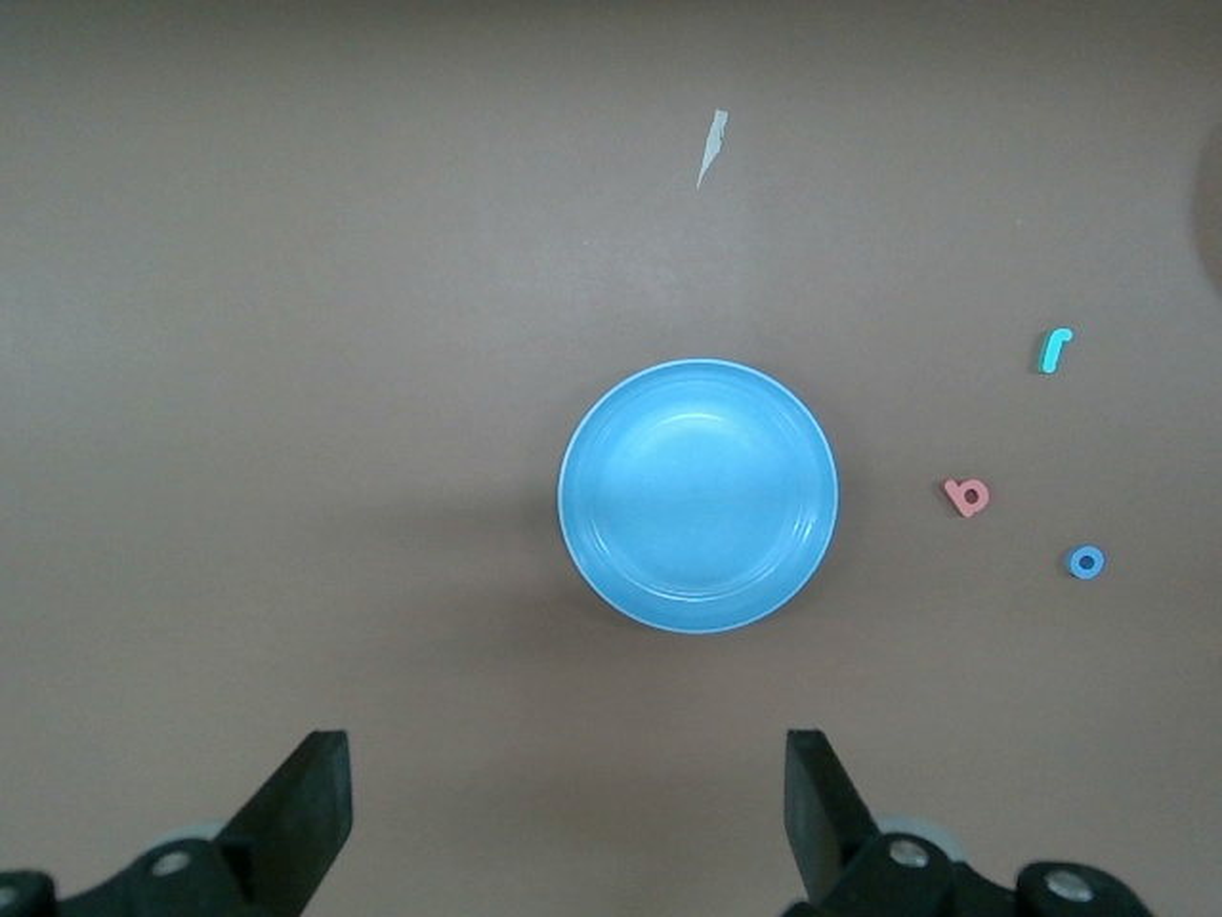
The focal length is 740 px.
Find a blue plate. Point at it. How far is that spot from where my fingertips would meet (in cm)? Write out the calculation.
Where the fingertips would meet: pixel (570, 746), depth ≈ 16.4 cm
Blue plate: pixel (697, 476), depth ≈ 54.2 cm
Forward = object depth − fingertip depth = 54.2 − 16.4 = 37.8 cm
Right of the fingertips ≈ 6.9 cm
Down from the fingertips ≈ -5.5 cm
Straight-line distance = √(forward² + right² + down²) = √(37.8² + 6.9² + (-5.5)²) = 38.8 cm
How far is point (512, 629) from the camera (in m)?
0.565
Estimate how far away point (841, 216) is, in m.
0.523
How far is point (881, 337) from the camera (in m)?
0.534
